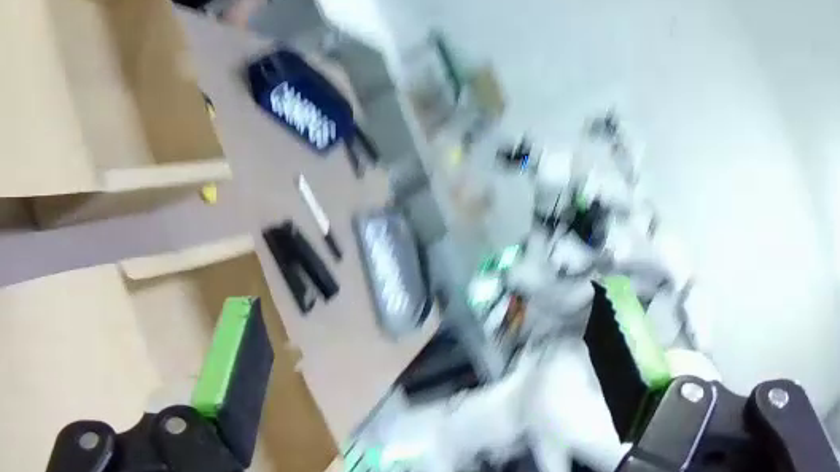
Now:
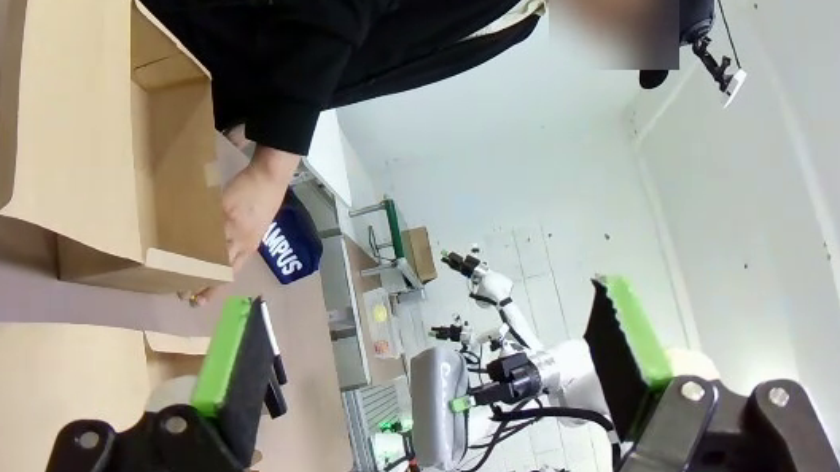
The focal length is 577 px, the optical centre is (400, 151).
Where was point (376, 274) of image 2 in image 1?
[442, 118]
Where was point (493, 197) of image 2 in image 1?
[545, 13]
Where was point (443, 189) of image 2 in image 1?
[492, 15]
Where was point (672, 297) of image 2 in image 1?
[744, 87]
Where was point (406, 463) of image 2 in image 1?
[506, 301]
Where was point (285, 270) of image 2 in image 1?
[319, 140]
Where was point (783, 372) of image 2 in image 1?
out of view
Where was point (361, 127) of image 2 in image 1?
out of view
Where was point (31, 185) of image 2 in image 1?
out of view
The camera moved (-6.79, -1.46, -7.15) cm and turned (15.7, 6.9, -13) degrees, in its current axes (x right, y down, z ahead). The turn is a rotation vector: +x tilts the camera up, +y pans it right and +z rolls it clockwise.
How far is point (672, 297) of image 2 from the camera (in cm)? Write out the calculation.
Same point in image 1: (744, 87)
Lens distortion: too large to triangulate
Estimated depth ≈ 309.1 cm
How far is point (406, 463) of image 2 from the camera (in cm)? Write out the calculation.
Same point in image 1: (506, 301)
Lens distortion: too large to triangulate
Estimated depth ≈ 212.3 cm
